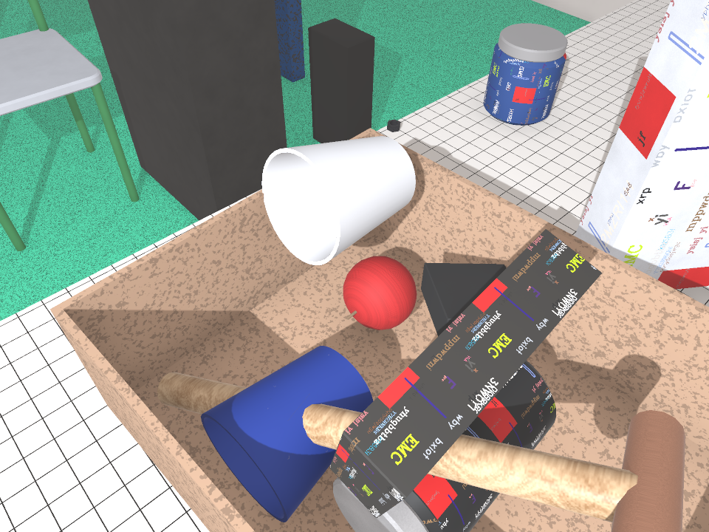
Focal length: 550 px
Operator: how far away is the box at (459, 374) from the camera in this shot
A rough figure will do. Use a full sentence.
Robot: From the lens, the box at (459, 374) is about 0.26 metres away.
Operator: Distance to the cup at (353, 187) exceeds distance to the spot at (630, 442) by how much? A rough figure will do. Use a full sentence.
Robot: Subtracting the depth of the spot at (630, 442) from that of the cup at (353, 187) gives 0.10 metres.
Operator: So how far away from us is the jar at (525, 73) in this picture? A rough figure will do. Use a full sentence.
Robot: The distance between the camera and the jar at (525, 73) comes out to 0.68 metres.
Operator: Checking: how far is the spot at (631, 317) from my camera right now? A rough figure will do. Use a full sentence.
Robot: Along the camera's viewing axis, the spot at (631, 317) is 0.40 metres out.
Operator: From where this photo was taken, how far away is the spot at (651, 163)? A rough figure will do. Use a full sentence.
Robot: The distance from the camera to the spot at (651, 163) is 0.42 metres.
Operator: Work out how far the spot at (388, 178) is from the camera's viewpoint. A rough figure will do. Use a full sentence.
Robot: The distance from the camera to the spot at (388, 178) is 0.42 metres.
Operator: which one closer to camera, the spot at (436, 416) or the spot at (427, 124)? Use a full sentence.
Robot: Between the spot at (436, 416) and the spot at (427, 124), the one closer to the camera is the spot at (436, 416).
